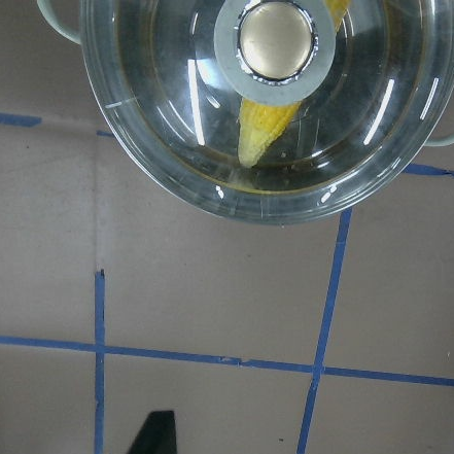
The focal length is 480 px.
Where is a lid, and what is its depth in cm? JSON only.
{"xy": [216, 131], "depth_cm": 41.5}
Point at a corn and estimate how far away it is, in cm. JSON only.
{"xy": [264, 123], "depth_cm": 36.6}
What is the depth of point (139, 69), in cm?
34.2
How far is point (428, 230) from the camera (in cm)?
49.2
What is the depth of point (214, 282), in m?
0.507
